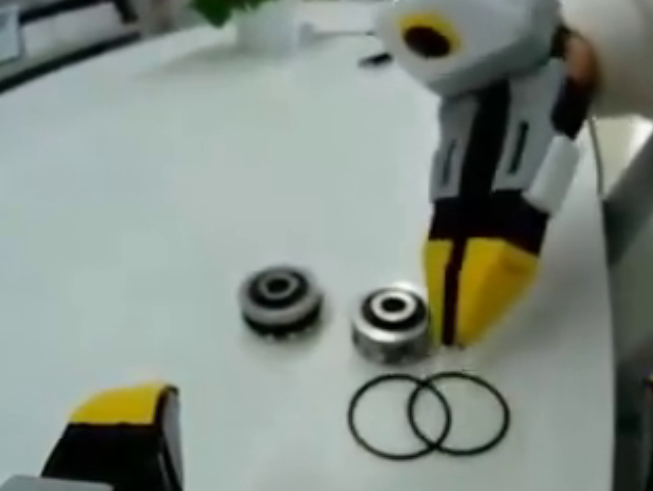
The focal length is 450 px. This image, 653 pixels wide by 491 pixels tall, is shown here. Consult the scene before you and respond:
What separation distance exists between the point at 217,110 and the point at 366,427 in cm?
45.6

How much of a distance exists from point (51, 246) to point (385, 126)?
337mm

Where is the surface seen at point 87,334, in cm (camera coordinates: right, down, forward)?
(-14.0, 5.5, 23.1)

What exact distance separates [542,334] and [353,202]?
0.555 ft

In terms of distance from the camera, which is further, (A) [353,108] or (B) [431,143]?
(A) [353,108]

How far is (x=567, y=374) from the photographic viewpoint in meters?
0.183

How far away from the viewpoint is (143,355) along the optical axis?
21.9 centimetres

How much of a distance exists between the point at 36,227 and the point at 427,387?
33.4 centimetres

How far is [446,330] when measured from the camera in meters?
0.192

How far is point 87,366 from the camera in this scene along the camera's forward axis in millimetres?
211

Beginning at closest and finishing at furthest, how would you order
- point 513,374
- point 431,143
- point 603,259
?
point 513,374 < point 603,259 < point 431,143

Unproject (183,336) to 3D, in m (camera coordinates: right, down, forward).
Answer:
(-0.077, 0.050, 0.229)

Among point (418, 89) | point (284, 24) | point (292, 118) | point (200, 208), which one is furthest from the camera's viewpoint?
point (284, 24)

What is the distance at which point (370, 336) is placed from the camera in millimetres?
199

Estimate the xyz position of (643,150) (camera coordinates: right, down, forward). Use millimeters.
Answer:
(239, -67, 271)

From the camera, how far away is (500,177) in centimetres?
17.9

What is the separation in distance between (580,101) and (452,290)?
10.4cm

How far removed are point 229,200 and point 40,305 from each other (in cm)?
16.7

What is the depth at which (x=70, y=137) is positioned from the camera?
50.8 centimetres

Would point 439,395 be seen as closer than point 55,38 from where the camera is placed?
Yes

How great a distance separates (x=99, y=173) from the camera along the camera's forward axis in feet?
1.335

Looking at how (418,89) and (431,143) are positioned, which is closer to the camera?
(431,143)

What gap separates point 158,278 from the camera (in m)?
0.270
